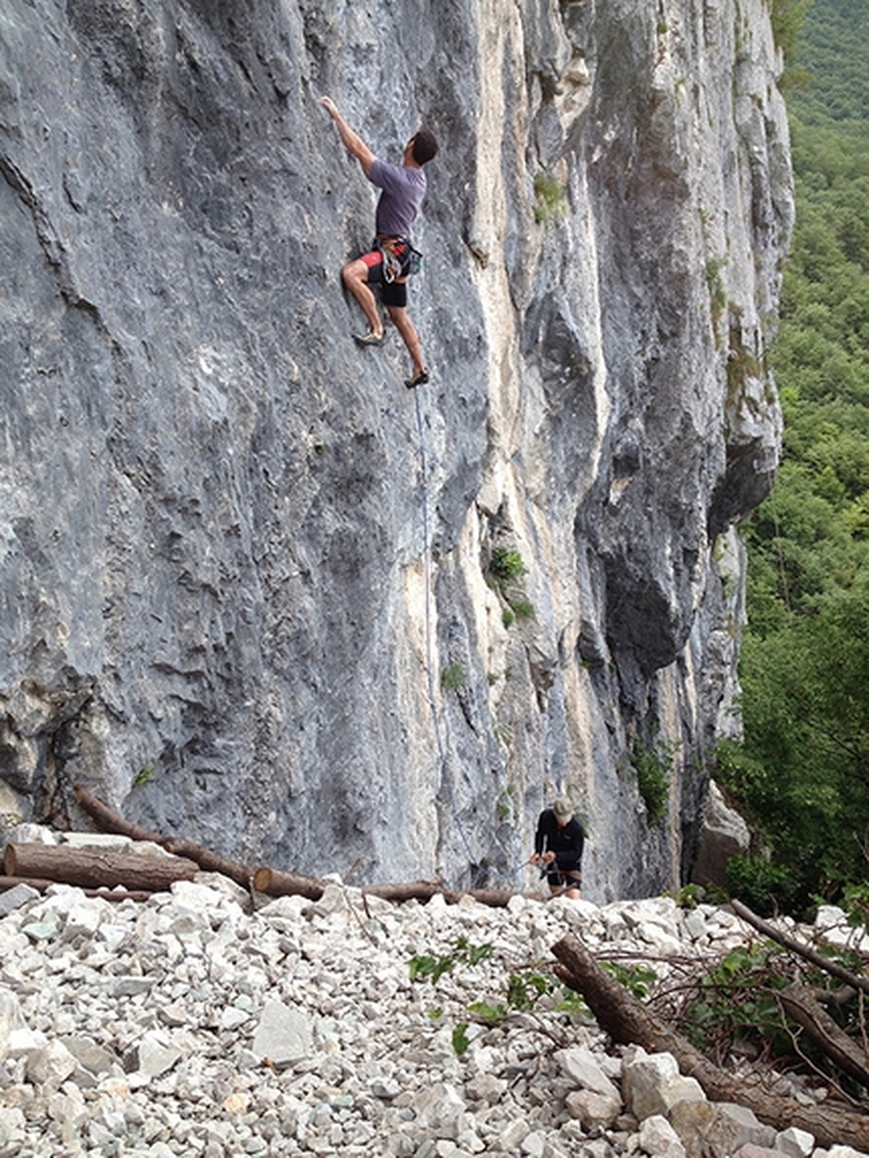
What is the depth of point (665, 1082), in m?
3.639
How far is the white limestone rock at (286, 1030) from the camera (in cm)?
414.8
